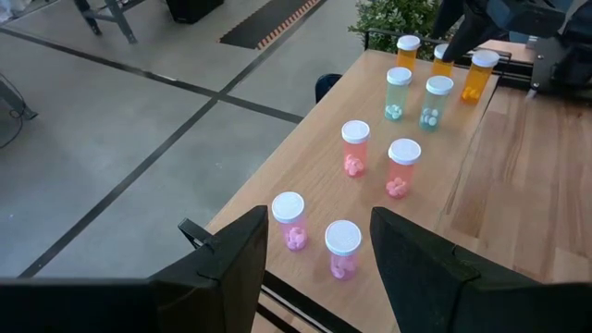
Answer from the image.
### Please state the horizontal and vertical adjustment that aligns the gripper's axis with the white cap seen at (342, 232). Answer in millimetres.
The gripper should go 22 mm right and 64 mm down.

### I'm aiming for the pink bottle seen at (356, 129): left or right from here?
The pink bottle seen at (356, 129)? right.

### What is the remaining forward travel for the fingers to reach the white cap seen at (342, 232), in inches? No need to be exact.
Still 4 in.

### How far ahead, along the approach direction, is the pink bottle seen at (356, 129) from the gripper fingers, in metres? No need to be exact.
0.19 m or so.

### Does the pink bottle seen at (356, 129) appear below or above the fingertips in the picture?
In the picture, the pink bottle seen at (356, 129) is above the fingertips.

